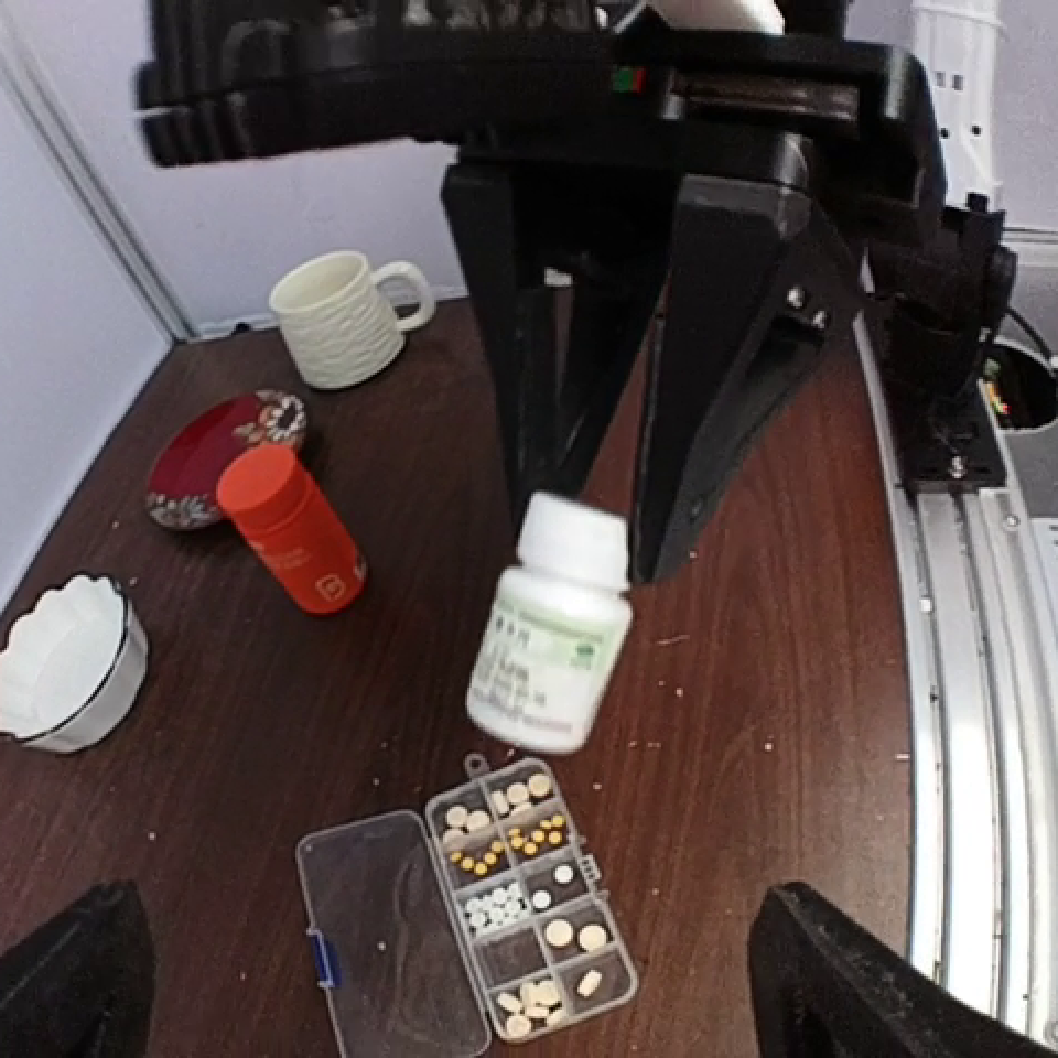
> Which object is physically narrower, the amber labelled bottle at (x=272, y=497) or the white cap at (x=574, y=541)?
the white cap
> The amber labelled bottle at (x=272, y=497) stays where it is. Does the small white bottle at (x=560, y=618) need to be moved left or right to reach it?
left
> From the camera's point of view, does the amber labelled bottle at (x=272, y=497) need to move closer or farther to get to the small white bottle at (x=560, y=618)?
closer
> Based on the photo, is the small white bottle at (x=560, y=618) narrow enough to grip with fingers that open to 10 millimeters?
nope
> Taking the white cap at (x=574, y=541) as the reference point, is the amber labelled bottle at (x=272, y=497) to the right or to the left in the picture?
left
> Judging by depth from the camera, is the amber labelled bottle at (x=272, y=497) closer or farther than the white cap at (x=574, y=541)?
farther
